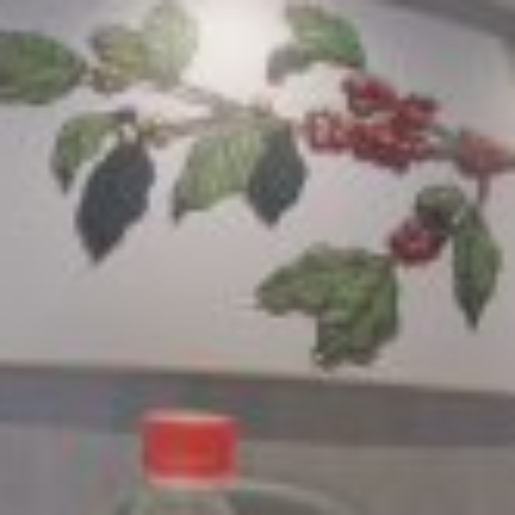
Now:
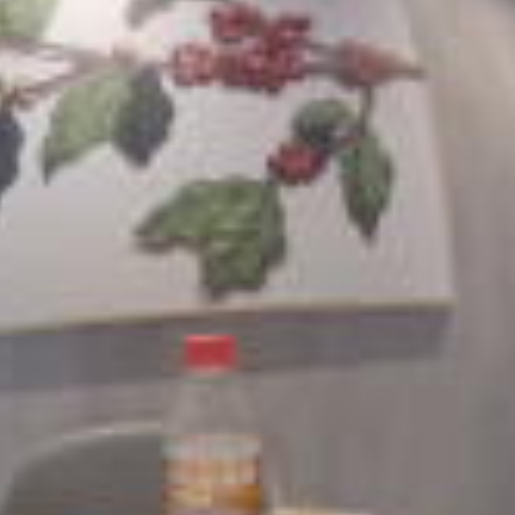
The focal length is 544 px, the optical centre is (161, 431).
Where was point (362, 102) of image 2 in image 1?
[477, 190]
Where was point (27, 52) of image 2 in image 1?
[165, 90]
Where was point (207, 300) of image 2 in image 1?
[319, 367]
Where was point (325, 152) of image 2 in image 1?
[441, 235]
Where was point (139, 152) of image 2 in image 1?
[269, 209]
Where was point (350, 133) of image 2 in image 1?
[464, 220]
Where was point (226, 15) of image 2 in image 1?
[360, 86]
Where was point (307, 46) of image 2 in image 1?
[431, 128]
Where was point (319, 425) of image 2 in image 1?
[405, 501]
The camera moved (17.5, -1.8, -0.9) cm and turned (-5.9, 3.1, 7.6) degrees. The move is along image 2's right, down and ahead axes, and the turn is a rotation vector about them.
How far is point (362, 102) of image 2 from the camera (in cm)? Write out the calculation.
Match in image 1: (477, 190)
Lens distortion: too large to triangulate
Estimated depth: about 121.1 cm
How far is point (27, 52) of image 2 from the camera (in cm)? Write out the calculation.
Match in image 1: (165, 90)
Lens distortion: too large to triangulate
Estimated depth: about 117.1 cm
